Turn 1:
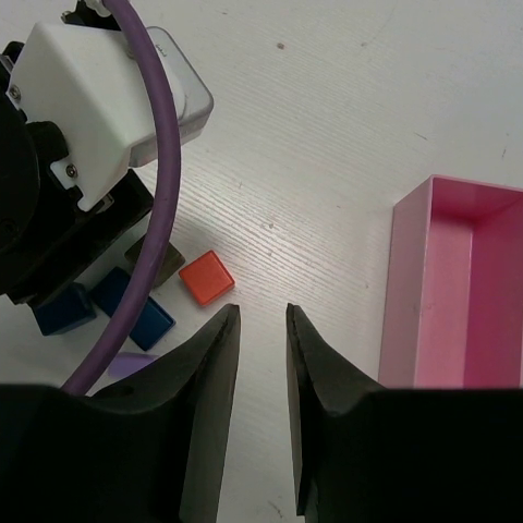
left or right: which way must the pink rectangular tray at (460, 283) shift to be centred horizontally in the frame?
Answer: Left.
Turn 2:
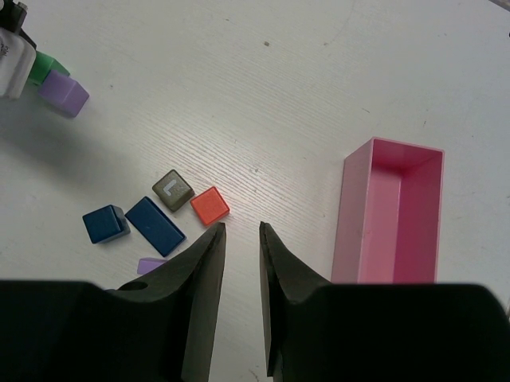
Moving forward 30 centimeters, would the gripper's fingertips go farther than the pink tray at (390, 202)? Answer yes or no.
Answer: Yes.
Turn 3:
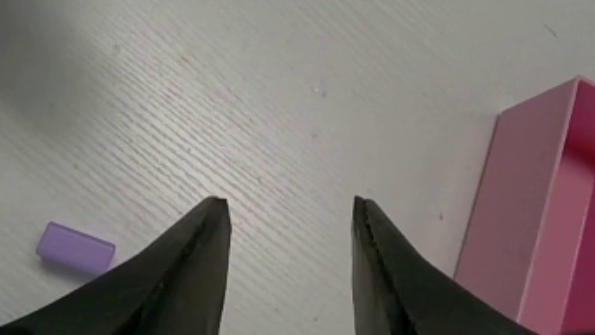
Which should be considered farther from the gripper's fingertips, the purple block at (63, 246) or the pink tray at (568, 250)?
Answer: The pink tray.
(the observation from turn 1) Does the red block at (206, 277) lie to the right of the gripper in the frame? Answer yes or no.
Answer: No.
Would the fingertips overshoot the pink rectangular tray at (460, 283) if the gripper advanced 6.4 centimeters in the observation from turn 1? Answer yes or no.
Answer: No.
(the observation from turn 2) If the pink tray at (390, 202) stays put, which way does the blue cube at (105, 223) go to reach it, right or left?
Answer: Right.
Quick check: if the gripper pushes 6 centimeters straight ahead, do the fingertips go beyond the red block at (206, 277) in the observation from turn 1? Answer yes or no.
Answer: No.
